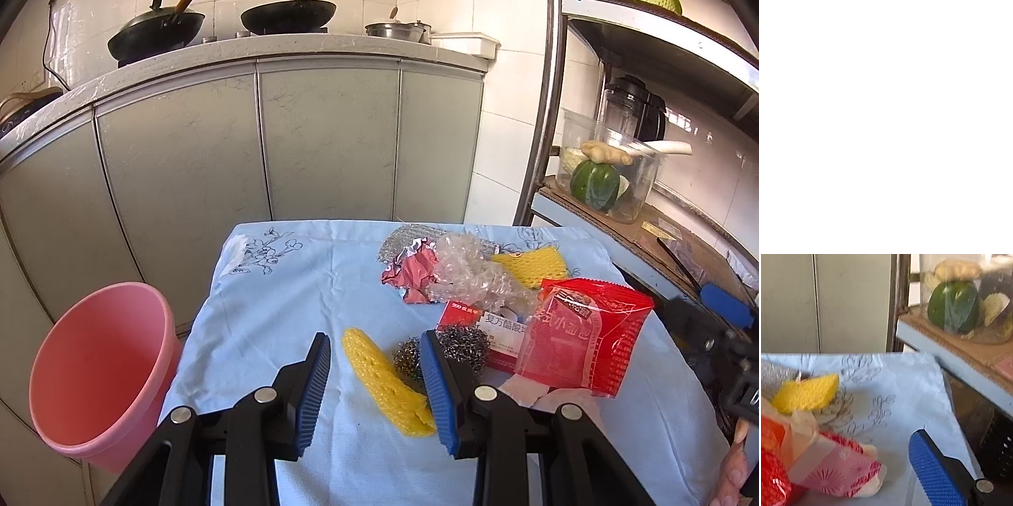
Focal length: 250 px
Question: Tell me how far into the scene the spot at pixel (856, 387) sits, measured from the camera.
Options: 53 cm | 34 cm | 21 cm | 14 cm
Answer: 34 cm

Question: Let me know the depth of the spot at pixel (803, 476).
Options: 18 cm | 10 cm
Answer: 18 cm

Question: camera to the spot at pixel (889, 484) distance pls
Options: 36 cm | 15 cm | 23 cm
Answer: 23 cm

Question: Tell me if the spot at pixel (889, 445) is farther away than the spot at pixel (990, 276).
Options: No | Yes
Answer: No

